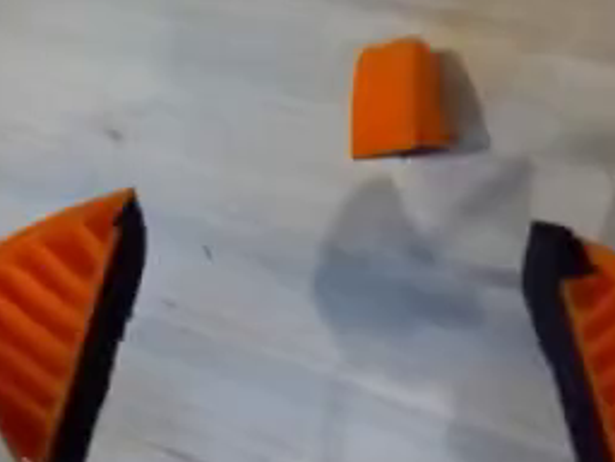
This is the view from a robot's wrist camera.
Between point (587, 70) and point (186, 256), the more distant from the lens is point (186, 256).
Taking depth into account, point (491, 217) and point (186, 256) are 126 mm apart.
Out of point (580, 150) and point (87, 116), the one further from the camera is point (87, 116).
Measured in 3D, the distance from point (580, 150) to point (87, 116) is 202 mm.
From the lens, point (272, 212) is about 354 mm away.
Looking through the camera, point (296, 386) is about 357 mm away.
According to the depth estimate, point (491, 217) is 330 mm from the camera.
